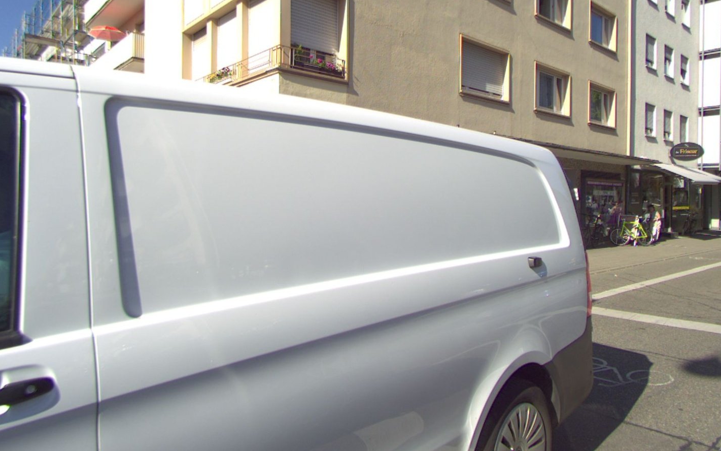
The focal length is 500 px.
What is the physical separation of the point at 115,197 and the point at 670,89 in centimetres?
2668

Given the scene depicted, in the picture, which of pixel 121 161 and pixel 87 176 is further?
pixel 121 161

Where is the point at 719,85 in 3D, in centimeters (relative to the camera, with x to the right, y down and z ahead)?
(1774, -671, 2568)

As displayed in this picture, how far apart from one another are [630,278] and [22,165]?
1134 cm

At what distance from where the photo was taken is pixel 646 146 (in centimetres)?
2112

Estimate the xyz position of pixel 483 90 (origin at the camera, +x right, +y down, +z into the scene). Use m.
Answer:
(3.29, -3.52, 13.63)

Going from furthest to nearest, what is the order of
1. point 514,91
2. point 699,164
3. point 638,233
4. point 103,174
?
point 699,164
point 638,233
point 514,91
point 103,174

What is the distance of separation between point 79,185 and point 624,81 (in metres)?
21.8

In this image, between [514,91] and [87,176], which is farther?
[514,91]

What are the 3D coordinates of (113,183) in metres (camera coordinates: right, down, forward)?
(-0.65, -0.11, 1.29)

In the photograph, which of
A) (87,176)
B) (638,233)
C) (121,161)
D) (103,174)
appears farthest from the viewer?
(638,233)

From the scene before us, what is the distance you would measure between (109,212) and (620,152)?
21.1 m

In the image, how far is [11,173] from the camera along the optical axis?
1297 millimetres

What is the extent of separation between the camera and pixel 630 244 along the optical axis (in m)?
18.4

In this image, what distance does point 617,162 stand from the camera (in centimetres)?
1929

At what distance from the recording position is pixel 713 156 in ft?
85.3

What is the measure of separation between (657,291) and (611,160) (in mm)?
11185

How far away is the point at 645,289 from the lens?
929 centimetres

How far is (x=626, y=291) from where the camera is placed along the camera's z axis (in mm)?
8943

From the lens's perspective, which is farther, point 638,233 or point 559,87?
point 638,233

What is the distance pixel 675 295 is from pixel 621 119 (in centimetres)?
1265

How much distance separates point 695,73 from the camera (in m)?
25.2

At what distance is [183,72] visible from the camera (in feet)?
4.25
